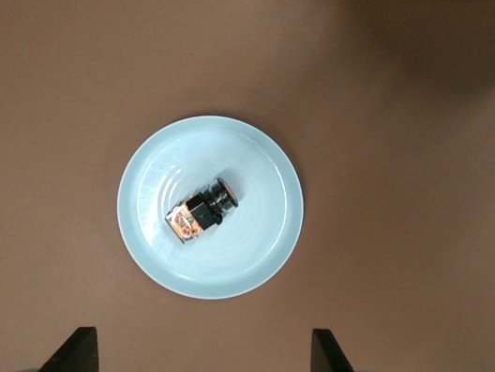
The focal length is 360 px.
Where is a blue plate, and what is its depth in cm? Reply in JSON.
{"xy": [238, 254], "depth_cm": 38.7}
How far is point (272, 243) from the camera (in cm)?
38.2
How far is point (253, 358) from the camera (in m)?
0.417
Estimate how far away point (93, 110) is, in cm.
36.2
